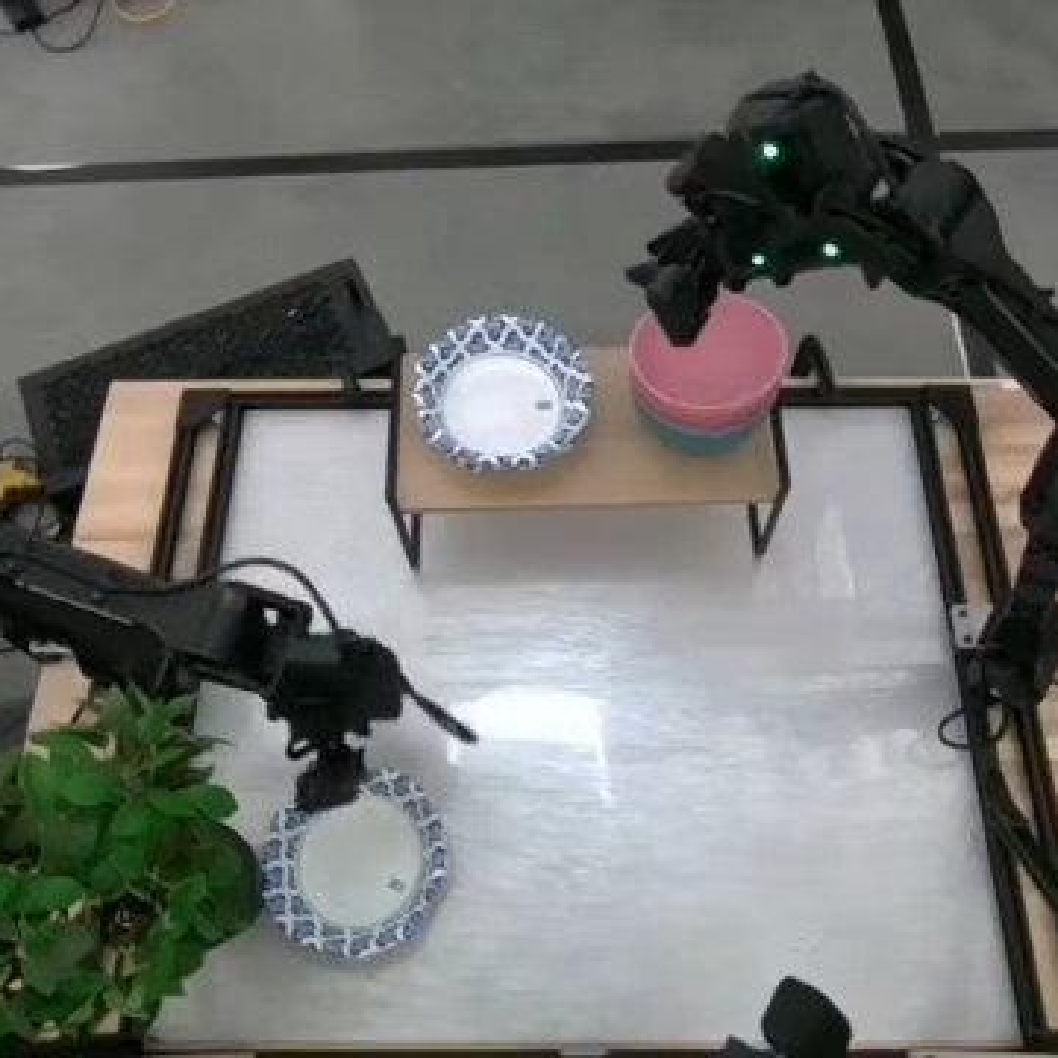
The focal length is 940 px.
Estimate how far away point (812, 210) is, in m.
0.652
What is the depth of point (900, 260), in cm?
60.3
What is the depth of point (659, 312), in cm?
69.4
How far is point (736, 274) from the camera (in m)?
0.716
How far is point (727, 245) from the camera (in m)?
0.703
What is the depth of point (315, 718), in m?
0.840
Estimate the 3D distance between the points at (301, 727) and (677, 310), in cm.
49.4
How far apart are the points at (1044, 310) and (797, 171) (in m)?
0.191
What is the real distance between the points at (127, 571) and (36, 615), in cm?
15.8
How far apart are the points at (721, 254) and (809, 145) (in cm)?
11.9
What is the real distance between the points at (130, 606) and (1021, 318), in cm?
67.0
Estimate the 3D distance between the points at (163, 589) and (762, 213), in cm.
53.6
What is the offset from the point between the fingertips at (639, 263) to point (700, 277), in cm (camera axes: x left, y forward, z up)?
-4.0, -8.9, -3.6
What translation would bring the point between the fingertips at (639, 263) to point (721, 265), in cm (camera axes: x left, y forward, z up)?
-5.6, -8.4, -2.6
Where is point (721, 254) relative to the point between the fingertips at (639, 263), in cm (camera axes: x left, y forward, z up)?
-5.5, -9.1, -1.9
